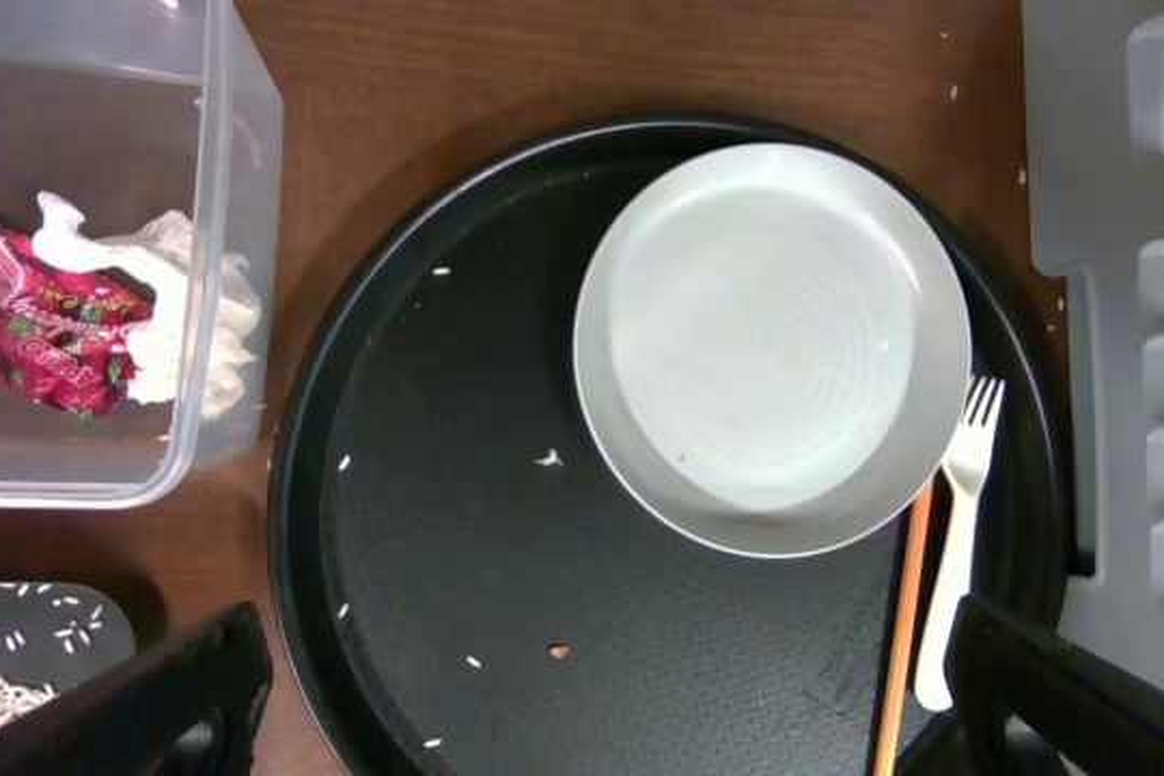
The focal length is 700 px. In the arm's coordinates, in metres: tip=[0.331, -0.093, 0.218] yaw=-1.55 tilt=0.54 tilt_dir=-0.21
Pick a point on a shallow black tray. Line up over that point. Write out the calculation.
Shallow black tray: pixel (490, 557)
Spot straight below the gripper: (543, 497)
Offset right in the image ≈ -0.024 m
Offset up in the image ≈ -0.027 m
Image right, in the arm's axes = (cos(yaw), sin(yaw)) = (cos(-1.55), sin(-1.55)) = (0.021, -1.000)
Image up, in the arm's axes = (-sin(yaw), cos(yaw)) = (1.000, 0.021)
Move = offset right × image right + offset up × image up = -0.024 × (0.021, -1.000) + (-0.027) × (1.000, 0.021) = (-0.028, 0.023) m
Goal = tip + move = (0.331, -0.093) + (-0.028, 0.023) = (0.303, -0.070) m
Distance to move = √((-0.028)² + 0.023²) = 0.036 m
Lined up before the move (within 0.02 m)? 0.036 ≥ 0.02, so no
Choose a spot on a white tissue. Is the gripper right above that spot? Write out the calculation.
White tissue: pixel (149, 255)
Spot straight below the gripper: (543, 497)
Offset right in the image ≈ -0.158 m
Offset up in the image ≈ 0.096 m
Image right, in the arm's axes = (cos(yaw), sin(yaw)) = (cos(-1.55), sin(-1.55)) = (0.021, -1.000)
Image up, in the arm's axes = (-sin(yaw), cos(yaw)) = (1.000, 0.021)
Move = offset right × image right + offset up × image up = -0.158 × (0.021, -1.000) + 0.096 × (1.000, 0.021) = (0.093, 0.160) m
Goal = tip + move = (0.331, -0.093) + (0.093, 0.160) = (0.424, 0.067) m
Distance to move = √(0.093² + 0.160²) = 0.185 m
Lined up (within 0.02 m)? 0.185 ≥ 0.02, so no
